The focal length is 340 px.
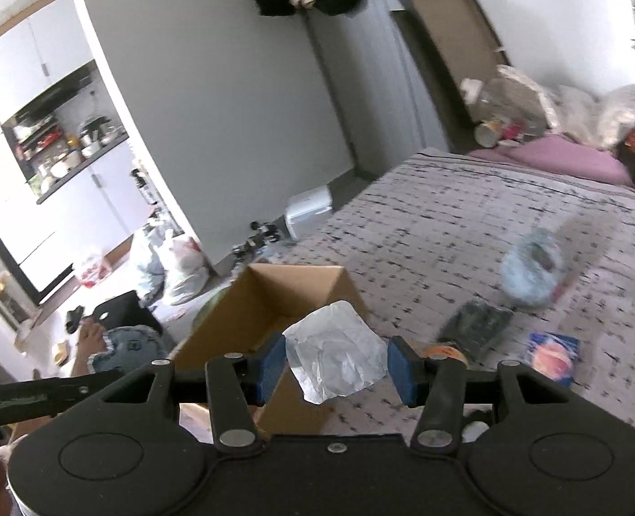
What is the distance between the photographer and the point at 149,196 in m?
1.480

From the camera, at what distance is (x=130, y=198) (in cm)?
216.5

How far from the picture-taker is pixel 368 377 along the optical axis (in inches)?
4.89

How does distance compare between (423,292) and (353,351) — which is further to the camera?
(423,292)

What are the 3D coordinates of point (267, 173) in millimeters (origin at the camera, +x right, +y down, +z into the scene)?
(-227, -381, 1482)

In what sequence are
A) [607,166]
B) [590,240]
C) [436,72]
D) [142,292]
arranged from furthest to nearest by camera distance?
1. [142,292]
2. [436,72]
3. [607,166]
4. [590,240]

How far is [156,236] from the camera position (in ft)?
4.777

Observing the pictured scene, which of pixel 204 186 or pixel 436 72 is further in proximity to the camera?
pixel 204 186

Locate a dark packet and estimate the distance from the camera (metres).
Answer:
(478,322), 0.305 metres

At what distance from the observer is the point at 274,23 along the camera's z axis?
1.233 m

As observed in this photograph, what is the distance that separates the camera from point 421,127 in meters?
1.252

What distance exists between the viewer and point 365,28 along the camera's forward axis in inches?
43.94

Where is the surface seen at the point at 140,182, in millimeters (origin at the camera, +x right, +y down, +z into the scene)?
(-865, -366, 1452)

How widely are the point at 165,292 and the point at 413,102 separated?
1362 mm

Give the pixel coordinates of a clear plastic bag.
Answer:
(334,358)

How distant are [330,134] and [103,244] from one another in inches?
71.43

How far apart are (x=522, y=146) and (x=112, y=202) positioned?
2447mm

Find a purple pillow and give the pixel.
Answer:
(566, 159)

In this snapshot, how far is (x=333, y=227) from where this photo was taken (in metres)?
0.584

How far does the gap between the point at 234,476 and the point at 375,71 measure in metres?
1.467
